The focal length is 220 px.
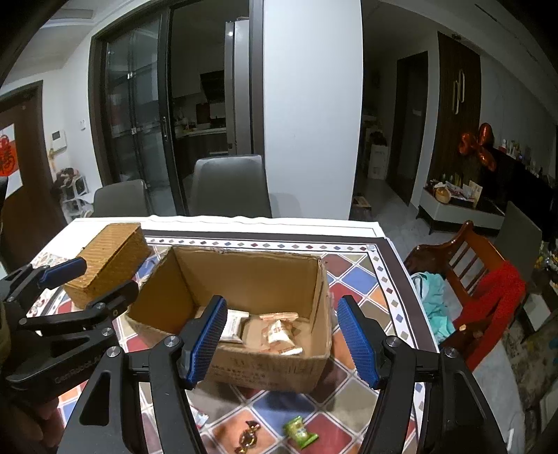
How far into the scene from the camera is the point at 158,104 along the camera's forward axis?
1187 millimetres

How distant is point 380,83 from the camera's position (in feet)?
8.88

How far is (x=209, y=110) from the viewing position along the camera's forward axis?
3.09 metres

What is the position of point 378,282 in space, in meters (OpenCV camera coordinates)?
(0.219, 0.095, 0.448)

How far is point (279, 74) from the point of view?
38.80 inches

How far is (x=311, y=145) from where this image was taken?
1.24m

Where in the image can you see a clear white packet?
(233, 325)

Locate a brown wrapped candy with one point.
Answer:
[248, 435]

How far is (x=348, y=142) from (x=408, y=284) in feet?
3.49

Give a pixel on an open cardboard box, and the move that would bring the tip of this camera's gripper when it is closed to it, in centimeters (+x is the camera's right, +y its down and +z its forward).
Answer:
(272,377), offset (-1.2, 11.8, 7.8)

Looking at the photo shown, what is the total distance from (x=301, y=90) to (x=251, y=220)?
91.7cm

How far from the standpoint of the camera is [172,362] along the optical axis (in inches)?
2.38

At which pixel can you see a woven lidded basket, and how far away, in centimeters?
[110,258], 36.9 centimeters

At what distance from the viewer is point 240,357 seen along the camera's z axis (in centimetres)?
18.0

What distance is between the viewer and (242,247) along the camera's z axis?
21.86 inches

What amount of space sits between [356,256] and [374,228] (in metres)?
0.17

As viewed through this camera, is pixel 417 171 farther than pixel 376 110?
No

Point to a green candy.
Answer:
(299, 431)

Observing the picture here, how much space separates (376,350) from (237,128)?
5.308 ft

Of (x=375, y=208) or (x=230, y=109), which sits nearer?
(x=230, y=109)

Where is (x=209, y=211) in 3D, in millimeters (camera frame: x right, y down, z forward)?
(-371, -148, 1047)

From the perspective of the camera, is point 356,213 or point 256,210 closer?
point 256,210
